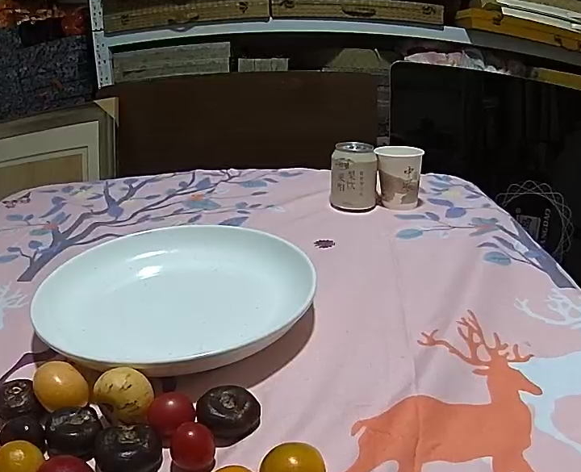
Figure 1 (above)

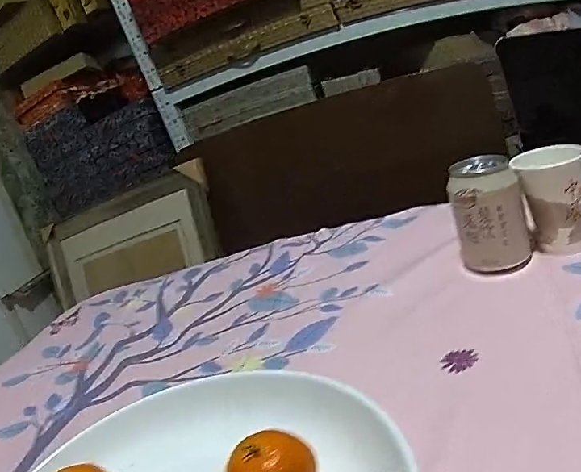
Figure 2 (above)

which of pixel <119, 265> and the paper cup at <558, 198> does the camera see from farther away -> Pixel <119, 265>.
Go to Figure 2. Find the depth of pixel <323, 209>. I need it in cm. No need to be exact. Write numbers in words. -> One hundred thirty-six centimetres.
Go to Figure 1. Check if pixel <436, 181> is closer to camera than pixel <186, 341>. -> No.
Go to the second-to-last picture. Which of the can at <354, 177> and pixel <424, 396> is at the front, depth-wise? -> Pixel <424, 396>.
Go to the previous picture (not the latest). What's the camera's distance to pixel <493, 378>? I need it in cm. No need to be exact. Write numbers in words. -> Thirty-six centimetres.
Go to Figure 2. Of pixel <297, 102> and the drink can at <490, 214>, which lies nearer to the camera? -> The drink can at <490, 214>.
